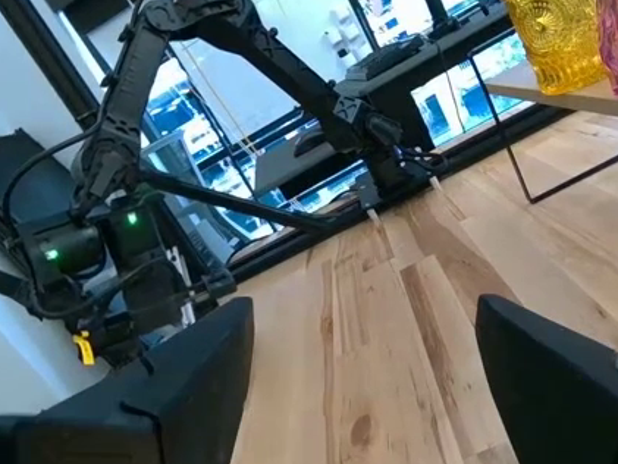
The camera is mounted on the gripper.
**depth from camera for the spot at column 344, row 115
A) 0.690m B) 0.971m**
A

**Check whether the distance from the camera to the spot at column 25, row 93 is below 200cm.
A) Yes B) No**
B

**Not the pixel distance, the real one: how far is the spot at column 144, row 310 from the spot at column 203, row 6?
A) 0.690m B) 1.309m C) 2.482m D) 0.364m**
D

